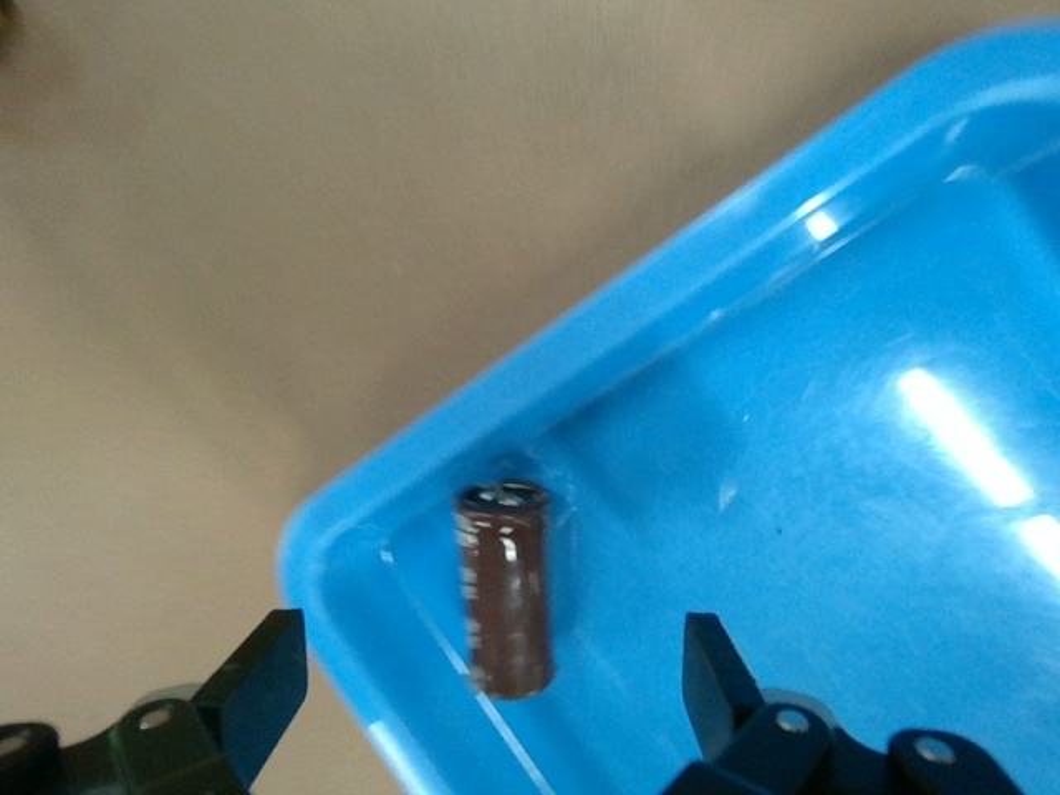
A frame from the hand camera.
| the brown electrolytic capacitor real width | 2.6 centimeters |
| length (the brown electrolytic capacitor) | 6.5 centimeters |
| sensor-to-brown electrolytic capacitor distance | 18.4 centimeters |
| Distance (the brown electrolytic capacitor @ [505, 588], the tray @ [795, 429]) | 9.3 centimeters |
